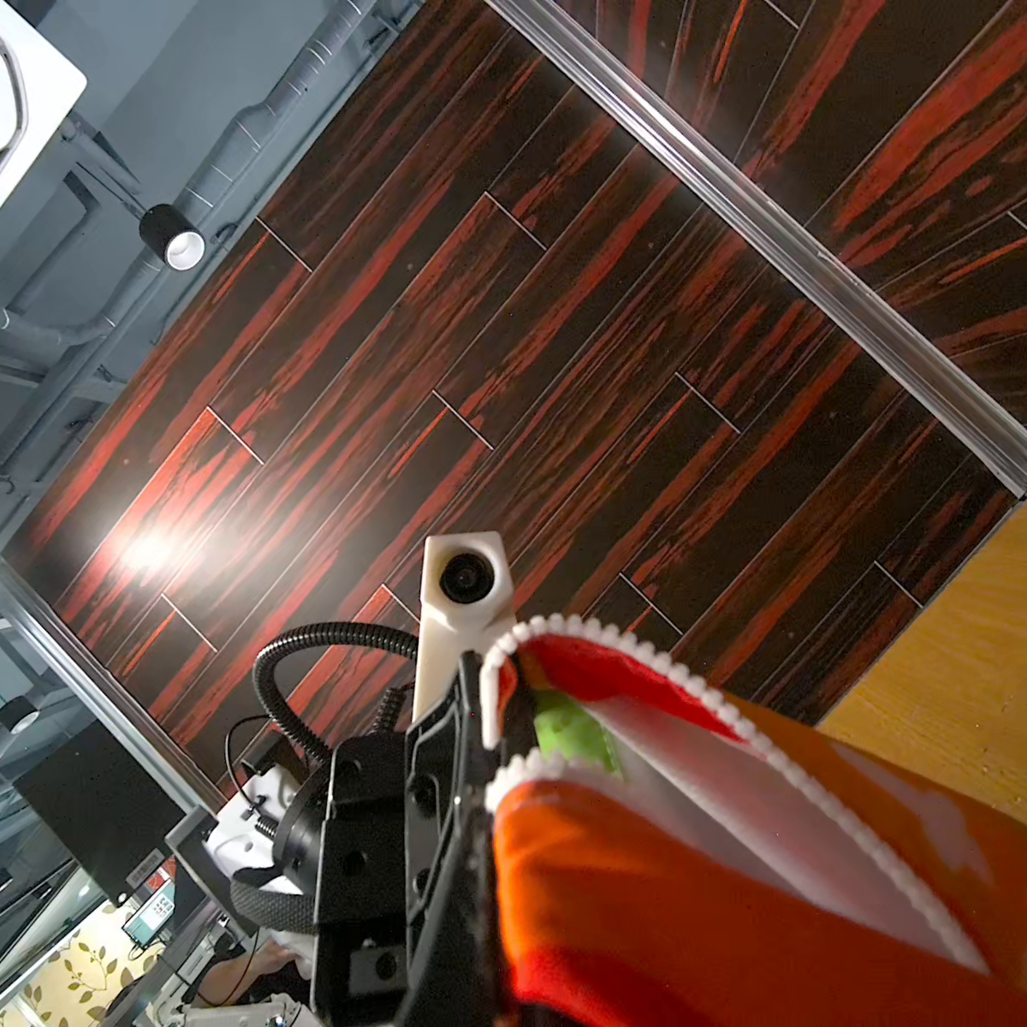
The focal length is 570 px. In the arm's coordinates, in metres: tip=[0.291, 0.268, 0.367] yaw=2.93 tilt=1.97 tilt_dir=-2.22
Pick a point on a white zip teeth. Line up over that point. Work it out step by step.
White zip teeth: pixel (543, 626)
Where the gripper would land: below the picture
Error right in the picture ≈ 0.029 m
Error up in the picture ≈ 0.013 m
Picture right, in the arm's axes = (cos(yaw), sin(yaw)) = (cos(2.93), sin(2.93)) = (-0.978, 0.210)
Picture up, in the arm's axes = (-sin(yaw), cos(yaw)) = (-0.210, -0.978)
Move = error right · picture right + error up · picture up = 0.029 · (-0.978, 0.210) + 0.013 · (-0.210, -0.978) = (-0.031, -0.007) m
New position = tip + move = (0.291, 0.268) + (-0.031, -0.007) = (0.260, 0.261) m
Length of the move = √((-0.031)² + (-0.007)²) = 0.032 m
Lined up to begin with (within 0.02 m)? 0.032 ≥ 0.02, so no
